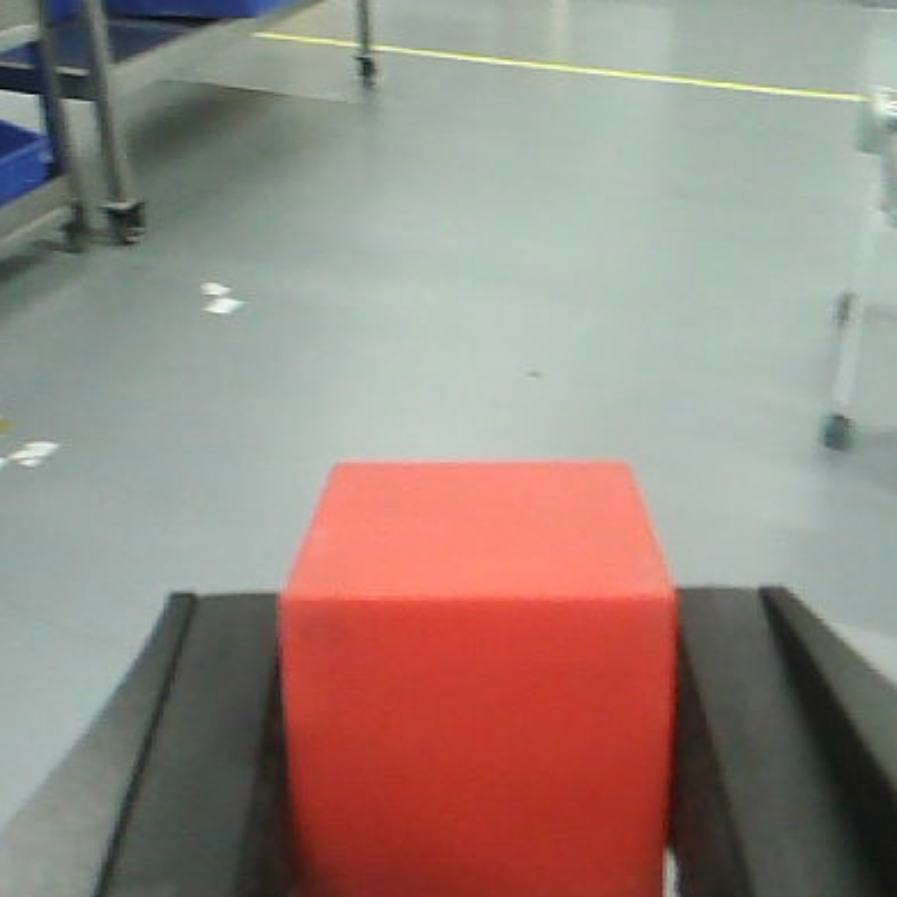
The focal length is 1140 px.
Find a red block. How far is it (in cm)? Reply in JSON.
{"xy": [479, 610], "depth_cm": 9.2}
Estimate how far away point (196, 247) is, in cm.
262.7
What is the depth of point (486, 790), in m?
0.10
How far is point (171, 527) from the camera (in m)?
1.72
